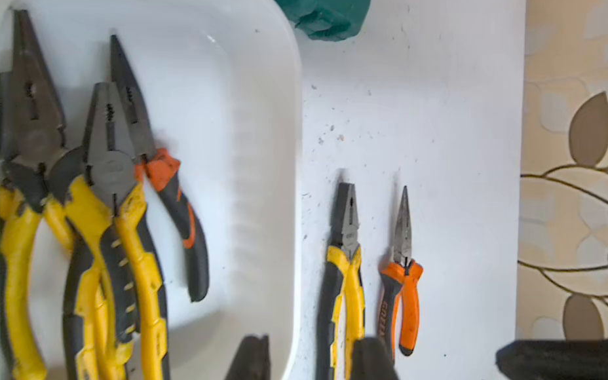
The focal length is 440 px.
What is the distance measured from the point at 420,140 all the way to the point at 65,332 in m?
0.37

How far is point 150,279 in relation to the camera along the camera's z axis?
0.832 feet

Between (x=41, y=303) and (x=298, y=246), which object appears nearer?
(x=41, y=303)

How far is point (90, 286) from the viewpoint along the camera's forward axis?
0.778 feet

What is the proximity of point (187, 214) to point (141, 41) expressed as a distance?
10.5 centimetres

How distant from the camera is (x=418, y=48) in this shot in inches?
18.10

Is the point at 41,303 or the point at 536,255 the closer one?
the point at 41,303

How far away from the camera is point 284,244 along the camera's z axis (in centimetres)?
29.8

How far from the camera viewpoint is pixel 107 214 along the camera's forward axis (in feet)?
0.76

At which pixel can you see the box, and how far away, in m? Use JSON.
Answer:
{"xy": [230, 128], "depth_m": 0.313}

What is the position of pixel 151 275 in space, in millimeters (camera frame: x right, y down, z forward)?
(-84, 42, 254)

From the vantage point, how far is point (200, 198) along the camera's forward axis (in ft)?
1.01

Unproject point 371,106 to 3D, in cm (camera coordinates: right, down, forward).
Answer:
(6.5, -7.7, 41.6)

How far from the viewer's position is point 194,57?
0.930 feet

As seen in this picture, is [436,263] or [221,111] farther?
[436,263]

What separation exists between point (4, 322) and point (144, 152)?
0.10 m

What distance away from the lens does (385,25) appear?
41.7cm

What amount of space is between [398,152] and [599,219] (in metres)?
0.42
